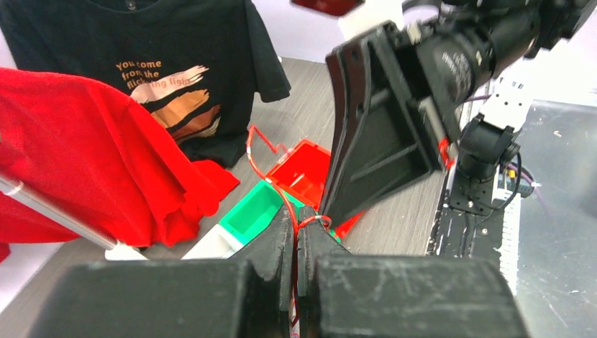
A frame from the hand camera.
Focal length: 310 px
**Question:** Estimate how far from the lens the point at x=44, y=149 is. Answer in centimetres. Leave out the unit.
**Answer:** 38.5

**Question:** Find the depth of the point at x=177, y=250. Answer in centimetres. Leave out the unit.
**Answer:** 61.9

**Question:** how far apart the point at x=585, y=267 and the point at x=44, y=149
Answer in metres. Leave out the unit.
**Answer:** 0.806

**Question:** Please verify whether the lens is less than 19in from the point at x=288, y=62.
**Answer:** No.

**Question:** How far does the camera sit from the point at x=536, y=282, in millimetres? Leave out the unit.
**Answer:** 488

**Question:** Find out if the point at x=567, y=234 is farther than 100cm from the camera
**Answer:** No.

